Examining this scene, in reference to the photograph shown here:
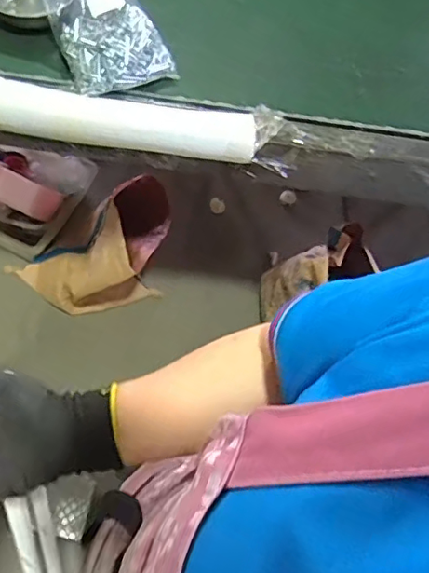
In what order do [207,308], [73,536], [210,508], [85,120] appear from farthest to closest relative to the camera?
[207,308] → [73,536] → [85,120] → [210,508]

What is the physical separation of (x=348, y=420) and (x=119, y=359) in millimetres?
1464

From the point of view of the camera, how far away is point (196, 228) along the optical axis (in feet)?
6.149

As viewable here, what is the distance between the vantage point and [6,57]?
2.571ft

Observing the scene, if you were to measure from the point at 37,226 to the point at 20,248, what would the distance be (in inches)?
3.31

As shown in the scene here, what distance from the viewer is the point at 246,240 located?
75.62 inches

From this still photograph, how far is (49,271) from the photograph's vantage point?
1.540 metres

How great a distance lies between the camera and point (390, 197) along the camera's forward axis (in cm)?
91.9

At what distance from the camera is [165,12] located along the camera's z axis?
98.0cm

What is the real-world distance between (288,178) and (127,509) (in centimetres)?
56.8

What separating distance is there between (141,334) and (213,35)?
0.944m

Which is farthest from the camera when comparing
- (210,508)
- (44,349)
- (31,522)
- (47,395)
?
(44,349)

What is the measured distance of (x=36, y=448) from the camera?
433 mm

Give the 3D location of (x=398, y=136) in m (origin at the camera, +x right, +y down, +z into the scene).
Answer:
(0.276, -0.235, 0.877)

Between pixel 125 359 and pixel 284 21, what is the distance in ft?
3.423

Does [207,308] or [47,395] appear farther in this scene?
[207,308]

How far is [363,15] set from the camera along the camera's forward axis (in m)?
1.047

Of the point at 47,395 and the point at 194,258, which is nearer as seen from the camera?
the point at 47,395

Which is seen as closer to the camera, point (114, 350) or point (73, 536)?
point (73, 536)

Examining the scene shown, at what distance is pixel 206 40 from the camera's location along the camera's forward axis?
39.35 inches

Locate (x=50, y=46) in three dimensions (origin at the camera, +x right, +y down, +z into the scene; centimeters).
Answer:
(-26.2, -38.4, 81.0)

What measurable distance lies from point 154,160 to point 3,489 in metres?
0.545

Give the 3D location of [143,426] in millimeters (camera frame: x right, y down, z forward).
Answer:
(-58, 106, 435)
